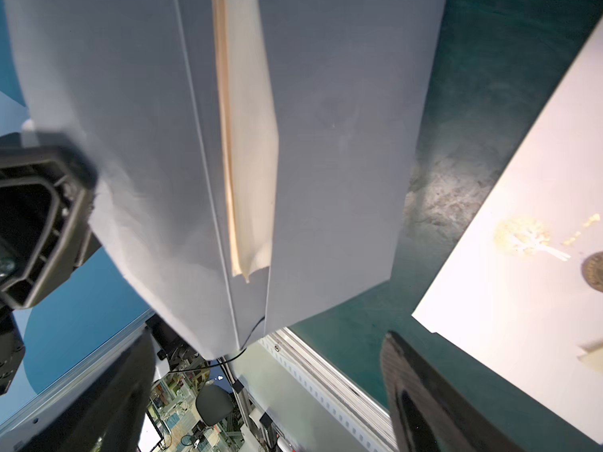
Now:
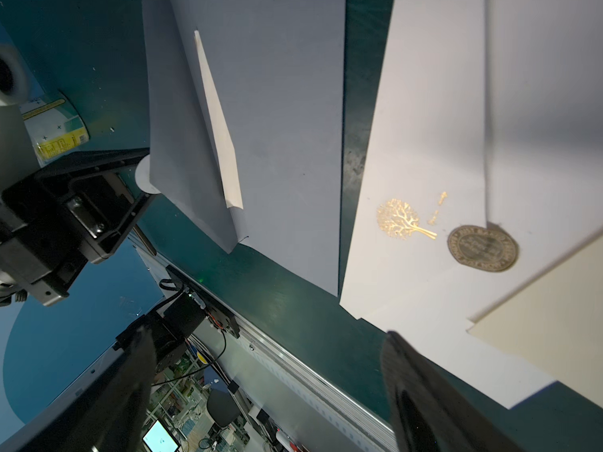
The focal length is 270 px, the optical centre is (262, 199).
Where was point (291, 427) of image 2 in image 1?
[296, 434]
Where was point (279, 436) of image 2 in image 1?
[280, 442]
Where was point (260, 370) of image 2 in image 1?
[278, 373]
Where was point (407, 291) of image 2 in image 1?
[507, 311]
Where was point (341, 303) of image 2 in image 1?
[414, 314]
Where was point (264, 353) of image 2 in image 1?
[291, 356]
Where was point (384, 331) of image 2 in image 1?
[458, 346]
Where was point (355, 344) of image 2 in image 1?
hidden
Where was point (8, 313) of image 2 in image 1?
hidden
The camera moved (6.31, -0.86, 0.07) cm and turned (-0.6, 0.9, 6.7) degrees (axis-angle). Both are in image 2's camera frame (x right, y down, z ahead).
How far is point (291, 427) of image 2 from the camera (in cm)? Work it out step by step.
Same point in image 1: (296, 434)
Lens distortion: small, but non-square pixels can throw off triangulation
Depth by eye ~ 63.5 cm
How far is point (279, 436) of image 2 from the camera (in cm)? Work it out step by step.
Same point in image 1: (280, 442)
Lens distortion: small, but non-square pixels can throw off triangulation
Depth by eye ~ 74.1 cm
